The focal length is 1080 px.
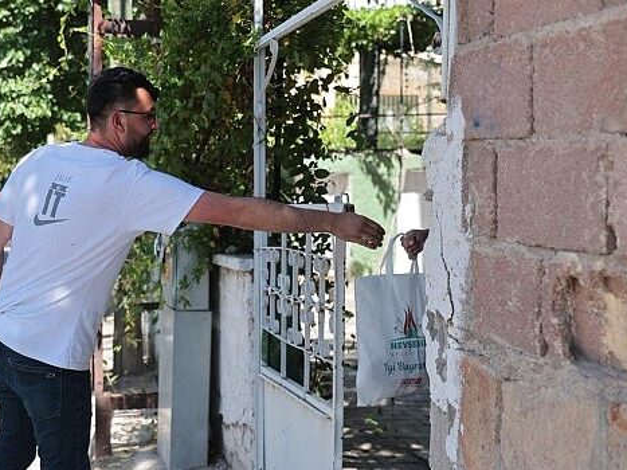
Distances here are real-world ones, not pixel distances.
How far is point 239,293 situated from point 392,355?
1584 mm

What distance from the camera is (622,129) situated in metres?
1.92

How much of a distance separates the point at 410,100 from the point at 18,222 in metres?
12.9

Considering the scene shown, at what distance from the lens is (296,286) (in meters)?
4.92

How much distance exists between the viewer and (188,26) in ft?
18.7

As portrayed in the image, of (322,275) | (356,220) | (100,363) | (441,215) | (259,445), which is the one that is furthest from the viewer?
(100,363)

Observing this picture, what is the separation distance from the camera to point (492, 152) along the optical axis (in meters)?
2.37

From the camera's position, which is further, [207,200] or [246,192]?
[246,192]

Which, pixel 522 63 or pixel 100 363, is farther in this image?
pixel 100 363

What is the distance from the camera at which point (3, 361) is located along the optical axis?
146 inches

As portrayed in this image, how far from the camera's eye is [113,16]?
7.07 meters

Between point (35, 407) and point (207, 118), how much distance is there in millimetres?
2476

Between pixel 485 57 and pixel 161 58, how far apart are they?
3.90 m

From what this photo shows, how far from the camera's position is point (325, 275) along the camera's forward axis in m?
4.58

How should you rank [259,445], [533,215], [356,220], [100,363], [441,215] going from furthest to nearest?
1. [100,363]
2. [259,445]
3. [356,220]
4. [441,215]
5. [533,215]

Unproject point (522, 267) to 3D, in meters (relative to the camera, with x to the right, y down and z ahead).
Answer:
(0.44, 0.07, 2.25)

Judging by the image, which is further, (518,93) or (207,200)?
(207,200)

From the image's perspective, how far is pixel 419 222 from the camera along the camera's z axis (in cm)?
1573

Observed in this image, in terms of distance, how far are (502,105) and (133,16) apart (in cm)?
568

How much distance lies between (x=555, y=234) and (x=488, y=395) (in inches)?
18.3

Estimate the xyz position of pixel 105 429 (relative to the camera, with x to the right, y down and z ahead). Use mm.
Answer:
(-1297, 1209, 6710)

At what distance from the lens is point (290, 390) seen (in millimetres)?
4938

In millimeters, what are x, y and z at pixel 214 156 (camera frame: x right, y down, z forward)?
(-558, -441, 6046)
